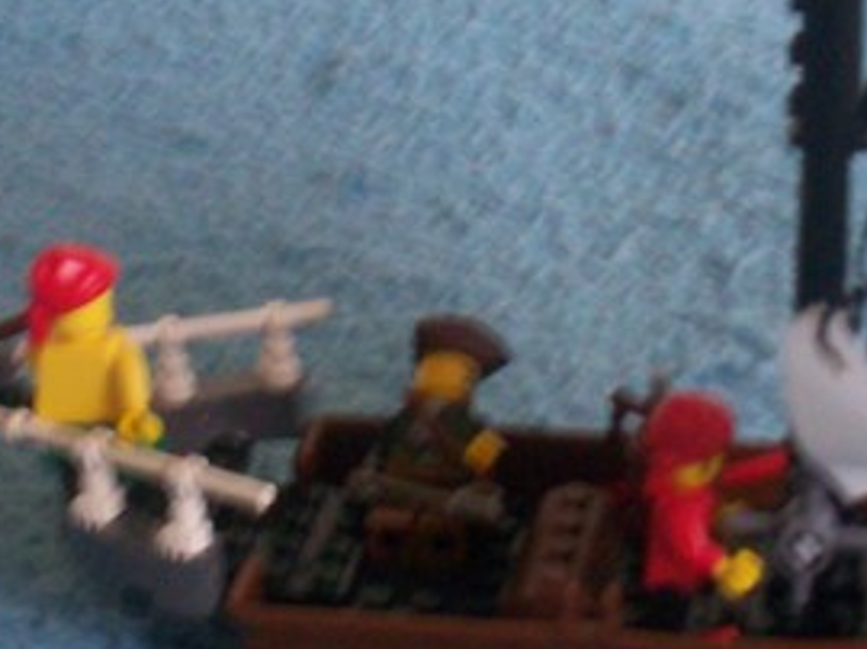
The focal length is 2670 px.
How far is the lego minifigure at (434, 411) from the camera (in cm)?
42.0
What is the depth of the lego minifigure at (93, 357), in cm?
41.1
